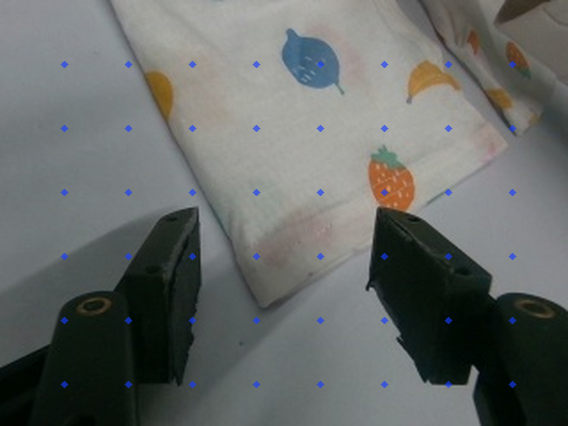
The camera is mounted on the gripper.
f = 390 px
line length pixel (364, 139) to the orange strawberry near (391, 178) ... 0.019 m
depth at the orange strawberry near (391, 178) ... 0.160 m
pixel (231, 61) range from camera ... 0.142 m
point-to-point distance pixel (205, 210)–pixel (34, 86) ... 0.061 m
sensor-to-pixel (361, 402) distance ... 0.122 m
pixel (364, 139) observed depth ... 0.163 m
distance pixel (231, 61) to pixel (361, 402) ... 0.125 m
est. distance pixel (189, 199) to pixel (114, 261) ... 0.029 m
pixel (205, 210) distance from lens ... 0.118 m
